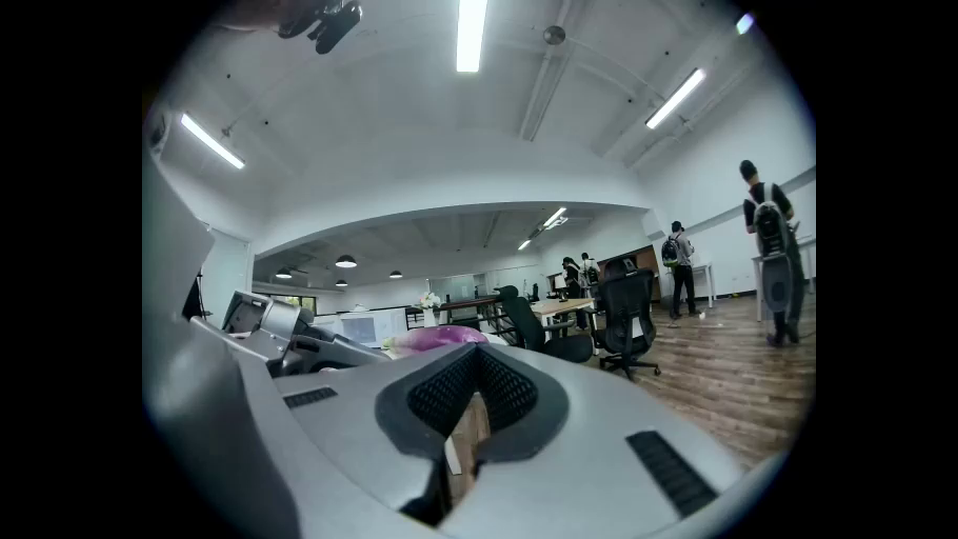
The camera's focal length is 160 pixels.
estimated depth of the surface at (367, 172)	1.8 m
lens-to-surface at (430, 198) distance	1.9 m
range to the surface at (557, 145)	2.2 m
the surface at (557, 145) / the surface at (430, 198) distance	2.4 m
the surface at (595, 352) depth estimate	1.5 m
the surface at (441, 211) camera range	1.9 m
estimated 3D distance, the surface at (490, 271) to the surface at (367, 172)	4.1 m
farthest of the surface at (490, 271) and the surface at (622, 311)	the surface at (490, 271)
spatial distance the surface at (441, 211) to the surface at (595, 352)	2.6 m
